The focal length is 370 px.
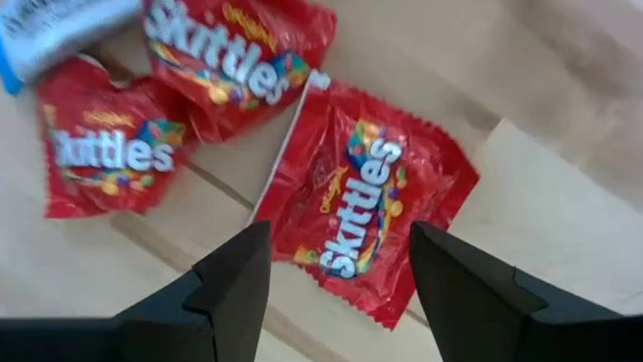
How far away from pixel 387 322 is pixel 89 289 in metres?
0.136

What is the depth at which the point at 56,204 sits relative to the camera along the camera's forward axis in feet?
0.499

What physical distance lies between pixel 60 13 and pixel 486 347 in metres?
0.170

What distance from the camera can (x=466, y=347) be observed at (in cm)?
7.7

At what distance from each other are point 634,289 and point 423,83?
11.9 centimetres

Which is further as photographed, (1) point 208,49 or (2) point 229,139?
(2) point 229,139

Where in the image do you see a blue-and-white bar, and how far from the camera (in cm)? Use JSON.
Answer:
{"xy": [58, 15], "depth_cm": 13.4}

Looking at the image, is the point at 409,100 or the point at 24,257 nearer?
the point at 409,100

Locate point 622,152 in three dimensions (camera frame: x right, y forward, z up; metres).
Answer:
(0.114, 0.142, 0.011)

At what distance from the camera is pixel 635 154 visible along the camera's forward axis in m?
0.142

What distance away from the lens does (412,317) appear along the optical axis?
0.160 metres

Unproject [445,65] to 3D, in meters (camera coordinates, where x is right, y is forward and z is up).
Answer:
(0.047, 0.142, 0.044)

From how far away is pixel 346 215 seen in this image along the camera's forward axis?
0.476 ft

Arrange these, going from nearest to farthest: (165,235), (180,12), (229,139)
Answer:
(180,12) < (229,139) < (165,235)

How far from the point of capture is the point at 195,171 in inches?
6.16

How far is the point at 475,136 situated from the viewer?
145mm

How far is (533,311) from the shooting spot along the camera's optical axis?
2.34 inches

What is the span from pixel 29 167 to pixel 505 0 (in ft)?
0.683
